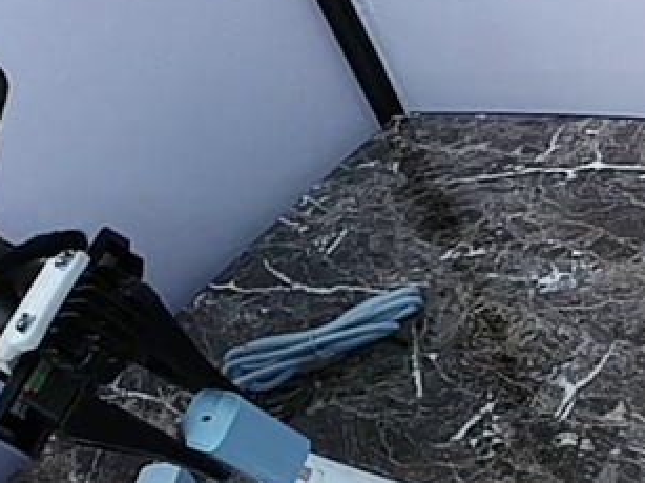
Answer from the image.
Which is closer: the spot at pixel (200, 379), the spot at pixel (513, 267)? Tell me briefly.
The spot at pixel (200, 379), I think.
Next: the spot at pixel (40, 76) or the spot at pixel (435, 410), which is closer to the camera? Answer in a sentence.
It's the spot at pixel (435, 410).
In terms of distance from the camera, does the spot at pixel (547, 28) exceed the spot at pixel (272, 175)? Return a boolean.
False
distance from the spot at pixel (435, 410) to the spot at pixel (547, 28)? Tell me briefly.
About 17.7 inches.
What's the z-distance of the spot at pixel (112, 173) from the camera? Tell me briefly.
Around 31.0 inches.
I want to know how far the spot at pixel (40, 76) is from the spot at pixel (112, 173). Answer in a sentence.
My estimate is 5.4 inches.
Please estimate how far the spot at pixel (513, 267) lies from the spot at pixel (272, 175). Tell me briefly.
About 16.5 inches apart.
